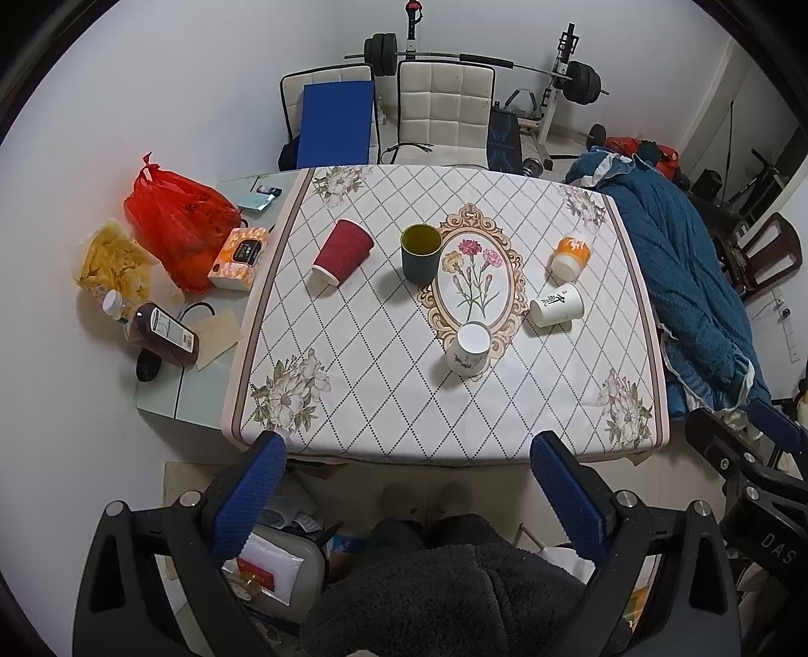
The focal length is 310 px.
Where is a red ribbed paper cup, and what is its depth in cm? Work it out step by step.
Pixel: (342, 251)
Opposite edges: (325, 242), (360, 263)
Apparent size = sqrt((360 - 325)^2 + (263 - 242)^2) = 41 px
Real size: about 7.7 cm
Depth = focal length * real size / apparent size = 310 * 7.7 / 41 = 58.2 cm
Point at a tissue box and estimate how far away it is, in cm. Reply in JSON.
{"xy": [240, 258], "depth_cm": 56.2}
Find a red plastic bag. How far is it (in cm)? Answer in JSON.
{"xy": [177, 217], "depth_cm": 48.2}
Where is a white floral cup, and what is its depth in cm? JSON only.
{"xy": [469, 349], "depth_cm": 44.7}
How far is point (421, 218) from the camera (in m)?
0.651
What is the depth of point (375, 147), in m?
1.185
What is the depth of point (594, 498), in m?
0.069
